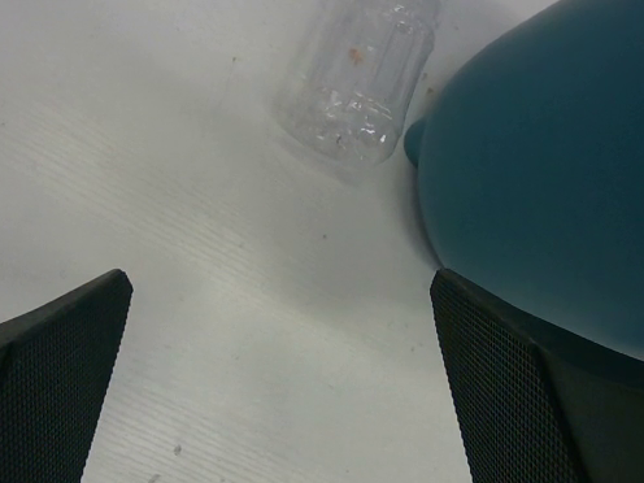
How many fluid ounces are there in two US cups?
16 fluid ounces
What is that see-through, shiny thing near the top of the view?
A clear plastic bottle
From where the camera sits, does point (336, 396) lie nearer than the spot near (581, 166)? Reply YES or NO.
NO
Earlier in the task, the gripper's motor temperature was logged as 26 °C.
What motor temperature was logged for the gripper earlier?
The gripper's motor temperature was logged as 26 °C.
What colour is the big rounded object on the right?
Teal
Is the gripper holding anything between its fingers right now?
No, nothing
